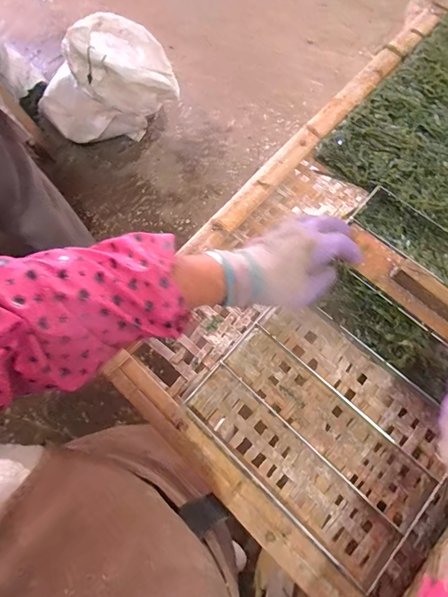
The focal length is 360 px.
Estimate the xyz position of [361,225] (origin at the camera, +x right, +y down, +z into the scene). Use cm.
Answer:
(17.2, -9.3, 43.8)

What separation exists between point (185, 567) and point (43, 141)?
1494mm

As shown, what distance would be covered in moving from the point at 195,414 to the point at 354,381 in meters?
0.18

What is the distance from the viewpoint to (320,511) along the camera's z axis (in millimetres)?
380

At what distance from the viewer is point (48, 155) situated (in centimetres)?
136.1

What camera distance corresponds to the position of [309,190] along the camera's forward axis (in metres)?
0.48

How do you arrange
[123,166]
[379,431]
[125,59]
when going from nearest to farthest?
[379,431]
[125,59]
[123,166]

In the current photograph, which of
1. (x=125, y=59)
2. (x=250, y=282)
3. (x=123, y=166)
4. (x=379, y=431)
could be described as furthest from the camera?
(x=123, y=166)

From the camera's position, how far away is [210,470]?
391 millimetres

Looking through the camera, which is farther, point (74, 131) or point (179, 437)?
point (74, 131)

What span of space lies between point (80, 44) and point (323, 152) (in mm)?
908

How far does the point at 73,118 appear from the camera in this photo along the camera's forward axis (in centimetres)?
125.6

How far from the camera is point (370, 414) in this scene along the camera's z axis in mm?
397

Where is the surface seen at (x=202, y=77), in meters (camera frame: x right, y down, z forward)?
(-0.090, -0.950, 1.478)

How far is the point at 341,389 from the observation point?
16.07 inches

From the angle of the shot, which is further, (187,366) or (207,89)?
(207,89)

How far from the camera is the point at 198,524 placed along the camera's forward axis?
33.0 centimetres

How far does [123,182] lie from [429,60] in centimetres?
114.9

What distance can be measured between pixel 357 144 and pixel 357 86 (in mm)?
107

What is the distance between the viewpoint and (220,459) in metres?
0.39

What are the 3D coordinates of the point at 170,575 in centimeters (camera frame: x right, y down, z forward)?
(-3.0, 15.6, 21.9)

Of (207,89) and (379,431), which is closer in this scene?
(379,431)

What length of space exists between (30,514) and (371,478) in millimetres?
324
